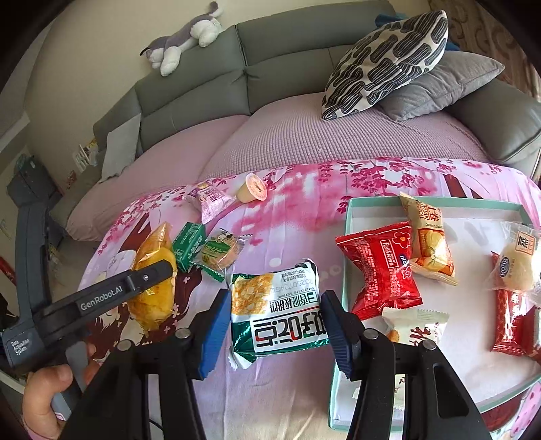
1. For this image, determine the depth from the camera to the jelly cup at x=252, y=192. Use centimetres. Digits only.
30
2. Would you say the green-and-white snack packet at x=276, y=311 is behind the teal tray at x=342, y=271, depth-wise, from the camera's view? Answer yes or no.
no
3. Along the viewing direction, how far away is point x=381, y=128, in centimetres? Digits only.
34
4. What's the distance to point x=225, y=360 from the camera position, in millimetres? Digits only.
181
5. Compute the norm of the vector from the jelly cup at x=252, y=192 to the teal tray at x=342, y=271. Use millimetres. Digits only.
173
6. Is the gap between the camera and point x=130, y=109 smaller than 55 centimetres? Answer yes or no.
no
